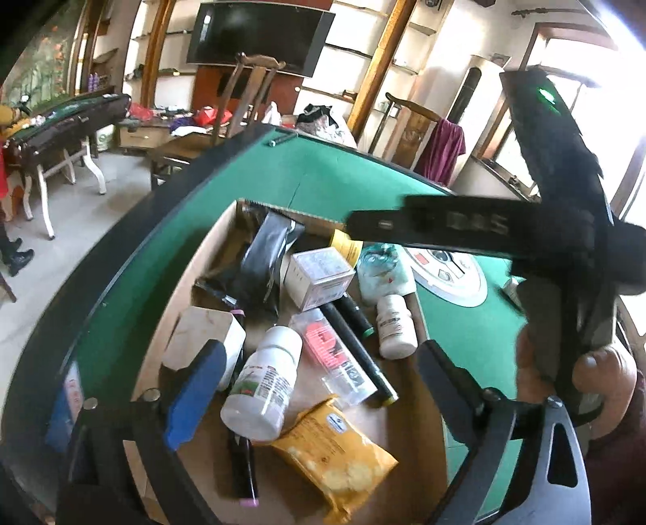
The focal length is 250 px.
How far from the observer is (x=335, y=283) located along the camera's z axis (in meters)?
0.199

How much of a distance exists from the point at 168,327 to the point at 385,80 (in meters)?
2.323

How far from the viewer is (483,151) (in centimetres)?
162.4

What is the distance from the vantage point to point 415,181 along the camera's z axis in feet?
2.154

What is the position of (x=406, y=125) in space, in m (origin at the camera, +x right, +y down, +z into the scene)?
(0.469, -0.818, 1.155)

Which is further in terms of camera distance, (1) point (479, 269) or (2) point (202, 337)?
(1) point (479, 269)

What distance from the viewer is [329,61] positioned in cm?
155.7

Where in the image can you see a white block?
[201,339]

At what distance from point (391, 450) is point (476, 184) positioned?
2.132 metres

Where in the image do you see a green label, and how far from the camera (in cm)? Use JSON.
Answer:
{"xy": [248, 387], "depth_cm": 11.6}

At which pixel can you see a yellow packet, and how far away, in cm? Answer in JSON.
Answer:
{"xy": [334, 452], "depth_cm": 11.9}

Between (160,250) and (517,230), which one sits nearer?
(517,230)

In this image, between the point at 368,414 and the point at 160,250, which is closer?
the point at 368,414

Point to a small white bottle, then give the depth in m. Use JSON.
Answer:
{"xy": [396, 327], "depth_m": 0.201}

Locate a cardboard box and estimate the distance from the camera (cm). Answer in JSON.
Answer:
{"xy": [189, 282], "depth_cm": 17.6}

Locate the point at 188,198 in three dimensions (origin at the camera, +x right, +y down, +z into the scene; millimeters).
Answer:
(-179, -99, 288)

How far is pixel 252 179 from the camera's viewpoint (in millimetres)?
379

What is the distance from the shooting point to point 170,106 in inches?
70.39

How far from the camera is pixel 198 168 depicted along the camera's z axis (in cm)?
34.9

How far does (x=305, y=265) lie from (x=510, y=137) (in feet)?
7.705

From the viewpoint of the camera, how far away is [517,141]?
1391mm

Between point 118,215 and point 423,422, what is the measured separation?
1749mm
